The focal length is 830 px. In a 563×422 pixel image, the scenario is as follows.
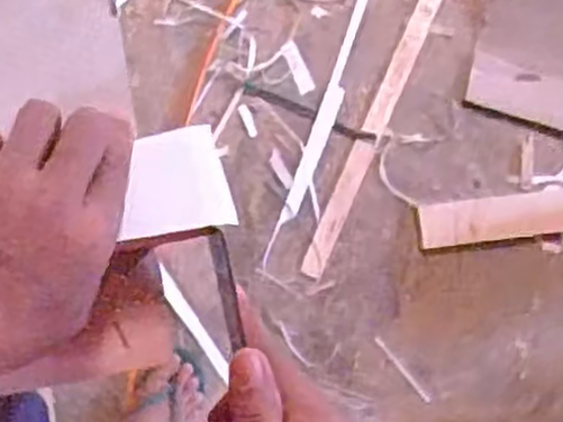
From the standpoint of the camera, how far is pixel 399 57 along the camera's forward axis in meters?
1.321

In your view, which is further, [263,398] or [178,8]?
[178,8]

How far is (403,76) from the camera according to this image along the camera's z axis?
1.320 meters

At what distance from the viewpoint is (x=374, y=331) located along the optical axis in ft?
4.409

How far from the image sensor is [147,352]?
1.613ft

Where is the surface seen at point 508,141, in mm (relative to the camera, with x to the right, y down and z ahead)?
(364, -108, 1348)

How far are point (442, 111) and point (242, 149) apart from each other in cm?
32.2

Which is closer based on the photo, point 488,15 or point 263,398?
point 263,398

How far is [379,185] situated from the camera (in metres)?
1.322

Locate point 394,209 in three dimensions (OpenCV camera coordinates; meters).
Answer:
(0.180, 0.000, 1.321)

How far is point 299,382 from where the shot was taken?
1311mm

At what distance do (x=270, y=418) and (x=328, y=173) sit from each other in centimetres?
92.9

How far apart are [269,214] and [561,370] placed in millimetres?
607

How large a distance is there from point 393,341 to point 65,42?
0.990 metres

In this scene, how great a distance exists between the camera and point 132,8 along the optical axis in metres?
1.244

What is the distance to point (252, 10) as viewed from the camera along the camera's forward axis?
4.194 feet

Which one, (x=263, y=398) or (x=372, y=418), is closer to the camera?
(x=263, y=398)

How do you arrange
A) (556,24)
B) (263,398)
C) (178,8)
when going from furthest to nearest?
(556,24)
(178,8)
(263,398)

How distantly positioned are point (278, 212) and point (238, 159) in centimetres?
10.2

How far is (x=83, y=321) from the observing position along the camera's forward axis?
0.415 metres

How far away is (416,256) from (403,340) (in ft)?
0.465

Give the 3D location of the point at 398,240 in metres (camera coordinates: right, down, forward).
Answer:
(0.186, 0.050, 1.326)

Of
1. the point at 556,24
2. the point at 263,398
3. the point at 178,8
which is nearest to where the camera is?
the point at 263,398
